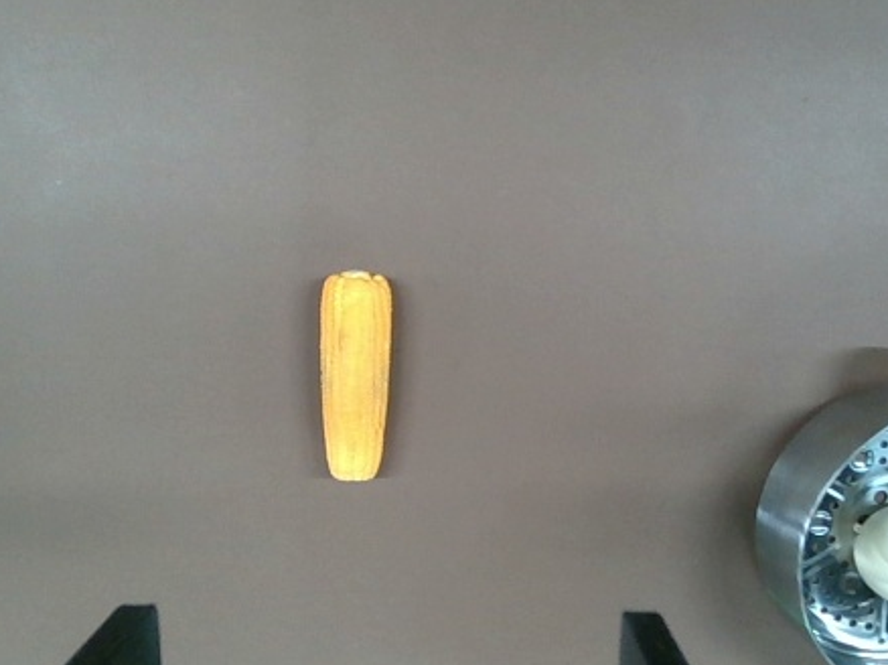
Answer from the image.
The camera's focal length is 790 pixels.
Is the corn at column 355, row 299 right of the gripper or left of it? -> From what I can see, left.
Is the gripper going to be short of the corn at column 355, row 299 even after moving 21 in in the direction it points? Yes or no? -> no
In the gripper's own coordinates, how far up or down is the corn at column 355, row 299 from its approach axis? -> Shift 1.8 in up.
